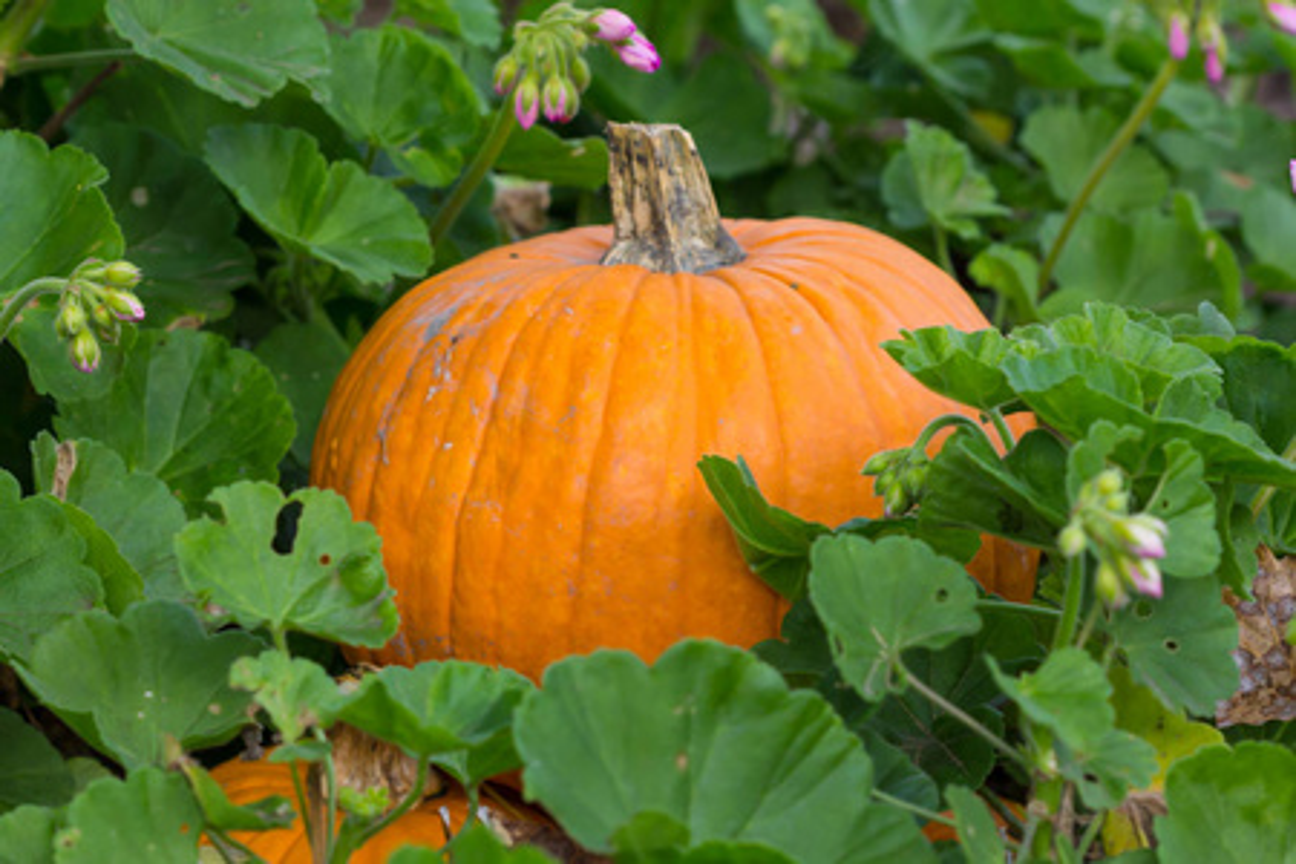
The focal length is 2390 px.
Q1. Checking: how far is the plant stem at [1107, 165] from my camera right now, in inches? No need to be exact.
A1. 45 inches.

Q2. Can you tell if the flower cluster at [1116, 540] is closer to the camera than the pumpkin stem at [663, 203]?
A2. Yep.

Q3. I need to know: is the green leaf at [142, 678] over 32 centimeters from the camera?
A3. Yep.

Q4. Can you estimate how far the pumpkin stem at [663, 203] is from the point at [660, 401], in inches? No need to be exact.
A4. 4 inches.

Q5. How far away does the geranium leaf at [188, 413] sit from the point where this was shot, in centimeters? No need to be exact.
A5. 97 centimeters.

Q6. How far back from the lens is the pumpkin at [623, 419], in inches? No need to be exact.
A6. 35 inches.

